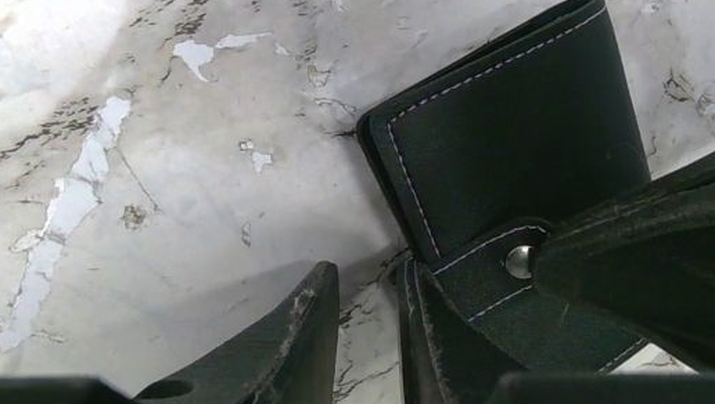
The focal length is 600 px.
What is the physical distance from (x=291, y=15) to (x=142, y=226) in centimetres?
5.9

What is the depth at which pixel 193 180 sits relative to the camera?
14.0 centimetres

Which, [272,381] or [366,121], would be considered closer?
[272,381]

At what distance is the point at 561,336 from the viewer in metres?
0.167

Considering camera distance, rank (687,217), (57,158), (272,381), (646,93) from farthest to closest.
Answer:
1. (646,93)
2. (57,158)
3. (687,217)
4. (272,381)

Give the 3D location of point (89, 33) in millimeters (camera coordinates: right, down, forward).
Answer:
(-55, -34, 126)

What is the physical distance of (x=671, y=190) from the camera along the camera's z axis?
119mm

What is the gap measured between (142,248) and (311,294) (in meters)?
0.046

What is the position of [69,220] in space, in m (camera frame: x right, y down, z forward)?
(-0.061, 0.004, 0.133)

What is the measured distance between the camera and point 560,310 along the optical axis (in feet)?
0.539

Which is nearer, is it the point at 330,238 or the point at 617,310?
the point at 617,310

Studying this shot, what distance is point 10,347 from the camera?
0.135 metres

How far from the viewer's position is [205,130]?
0.138 metres

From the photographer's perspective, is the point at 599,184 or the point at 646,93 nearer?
the point at 599,184

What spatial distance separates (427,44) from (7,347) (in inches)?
4.69

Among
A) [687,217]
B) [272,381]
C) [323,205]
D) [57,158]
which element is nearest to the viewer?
[272,381]

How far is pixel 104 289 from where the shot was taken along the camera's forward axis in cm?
13.9

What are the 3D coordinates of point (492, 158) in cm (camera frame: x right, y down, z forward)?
(3.4, -1.1, 14.8)

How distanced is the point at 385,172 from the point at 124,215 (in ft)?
0.195

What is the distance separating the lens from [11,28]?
121mm

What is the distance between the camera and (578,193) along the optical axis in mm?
158

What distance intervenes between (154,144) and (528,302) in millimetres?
103
